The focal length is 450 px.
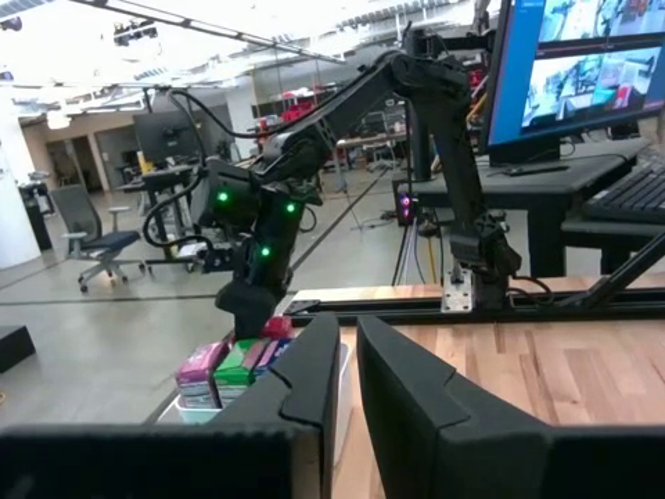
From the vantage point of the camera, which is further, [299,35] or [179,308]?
[299,35]

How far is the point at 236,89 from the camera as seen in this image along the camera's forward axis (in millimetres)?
4851

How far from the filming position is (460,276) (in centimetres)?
75.6

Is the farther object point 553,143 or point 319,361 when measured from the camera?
point 553,143

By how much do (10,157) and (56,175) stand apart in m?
0.582

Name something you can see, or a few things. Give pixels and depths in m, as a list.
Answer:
- office chair [96, 241]: 3.399 m
- monitor [586, 69]: 0.891 m

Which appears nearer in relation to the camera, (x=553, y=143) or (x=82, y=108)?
(x=553, y=143)

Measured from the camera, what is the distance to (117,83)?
4.487 meters

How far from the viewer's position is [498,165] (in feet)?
3.511

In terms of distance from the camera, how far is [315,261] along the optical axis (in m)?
2.926

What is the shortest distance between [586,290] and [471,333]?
187mm

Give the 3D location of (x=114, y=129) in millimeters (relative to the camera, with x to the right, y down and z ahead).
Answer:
(-2363, -1297, 4705)

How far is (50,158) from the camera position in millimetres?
4721

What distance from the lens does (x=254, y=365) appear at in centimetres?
46.6

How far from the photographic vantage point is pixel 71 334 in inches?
104.58

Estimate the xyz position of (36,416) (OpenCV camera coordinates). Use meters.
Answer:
(-1.331, 0.751, 1.916)

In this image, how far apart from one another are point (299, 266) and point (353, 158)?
88.84 inches

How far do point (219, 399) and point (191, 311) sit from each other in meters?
2.323
